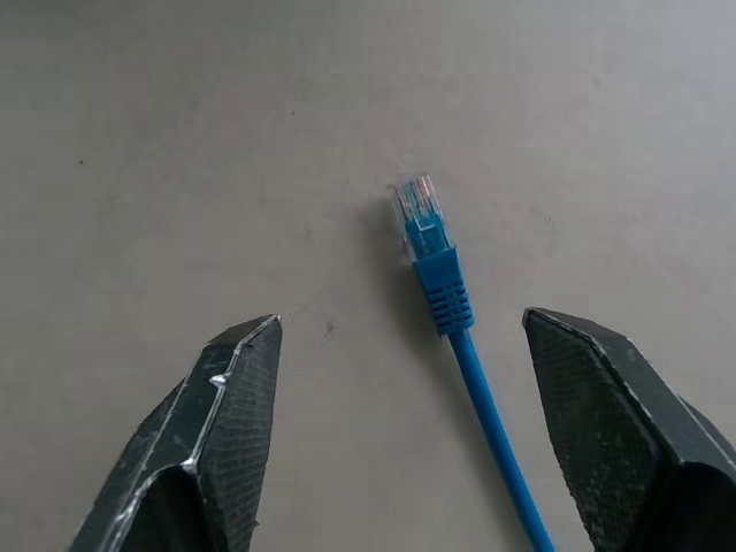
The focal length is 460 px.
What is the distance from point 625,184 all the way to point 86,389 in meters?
0.160

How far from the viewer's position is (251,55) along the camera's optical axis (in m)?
0.131

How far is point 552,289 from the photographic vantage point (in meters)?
0.127

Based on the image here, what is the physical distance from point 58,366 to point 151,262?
35 millimetres

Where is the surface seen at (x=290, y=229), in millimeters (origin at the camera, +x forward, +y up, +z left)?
(125, 13, 20)

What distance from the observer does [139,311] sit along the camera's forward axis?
118mm

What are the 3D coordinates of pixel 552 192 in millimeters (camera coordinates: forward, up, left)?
(132, 25, -56)

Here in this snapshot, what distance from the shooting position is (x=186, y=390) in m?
0.068

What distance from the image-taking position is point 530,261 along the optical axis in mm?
128

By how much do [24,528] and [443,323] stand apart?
4.49 inches

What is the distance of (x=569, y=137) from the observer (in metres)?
0.135

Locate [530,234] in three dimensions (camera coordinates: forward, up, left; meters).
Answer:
(0.129, 0.012, -0.048)

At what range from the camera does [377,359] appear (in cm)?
12.2

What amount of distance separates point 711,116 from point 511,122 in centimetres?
6.4

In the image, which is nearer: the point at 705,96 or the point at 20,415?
the point at 20,415

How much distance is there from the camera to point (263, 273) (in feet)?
0.403

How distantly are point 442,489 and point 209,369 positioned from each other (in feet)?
0.248

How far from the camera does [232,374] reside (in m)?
0.071

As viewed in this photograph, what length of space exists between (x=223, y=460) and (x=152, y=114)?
102mm
